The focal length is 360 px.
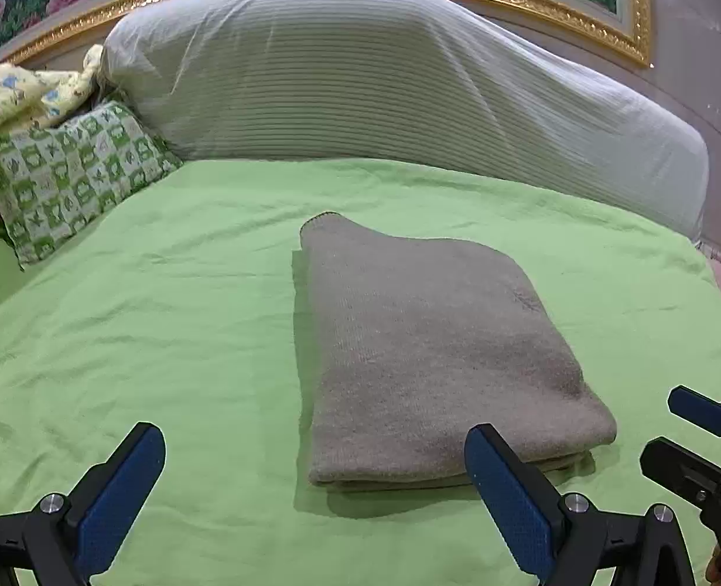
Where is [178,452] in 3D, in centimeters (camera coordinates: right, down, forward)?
(-12.1, 10.7, 20.6)

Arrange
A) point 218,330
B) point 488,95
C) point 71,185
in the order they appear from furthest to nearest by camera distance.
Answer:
point 488,95, point 71,185, point 218,330

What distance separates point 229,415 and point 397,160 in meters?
0.509

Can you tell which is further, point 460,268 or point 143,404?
point 460,268

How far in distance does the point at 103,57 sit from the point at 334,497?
81.5cm

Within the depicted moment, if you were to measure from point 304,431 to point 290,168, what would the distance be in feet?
1.537

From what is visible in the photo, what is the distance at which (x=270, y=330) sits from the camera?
0.317m

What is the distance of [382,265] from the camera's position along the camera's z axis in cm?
31.7

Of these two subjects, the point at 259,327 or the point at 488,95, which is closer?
the point at 259,327

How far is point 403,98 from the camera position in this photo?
1.756 feet

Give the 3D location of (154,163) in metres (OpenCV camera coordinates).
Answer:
(-0.365, -0.245, 0.554)

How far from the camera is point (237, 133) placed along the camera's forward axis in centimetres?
57.9

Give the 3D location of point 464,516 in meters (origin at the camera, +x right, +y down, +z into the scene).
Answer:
(0.072, 0.140, 0.194)

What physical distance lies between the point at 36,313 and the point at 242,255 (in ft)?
0.874

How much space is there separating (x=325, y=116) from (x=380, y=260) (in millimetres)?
365

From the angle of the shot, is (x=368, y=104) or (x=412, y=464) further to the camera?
(x=368, y=104)

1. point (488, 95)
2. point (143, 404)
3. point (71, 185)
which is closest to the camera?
point (143, 404)

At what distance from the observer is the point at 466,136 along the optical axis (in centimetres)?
56.6

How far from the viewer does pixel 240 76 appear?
0.514m

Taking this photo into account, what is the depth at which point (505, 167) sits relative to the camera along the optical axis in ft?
1.937

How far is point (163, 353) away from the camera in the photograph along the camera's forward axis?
0.907ft

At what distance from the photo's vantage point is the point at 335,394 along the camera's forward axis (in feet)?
0.695

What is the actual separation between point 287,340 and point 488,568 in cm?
24.0
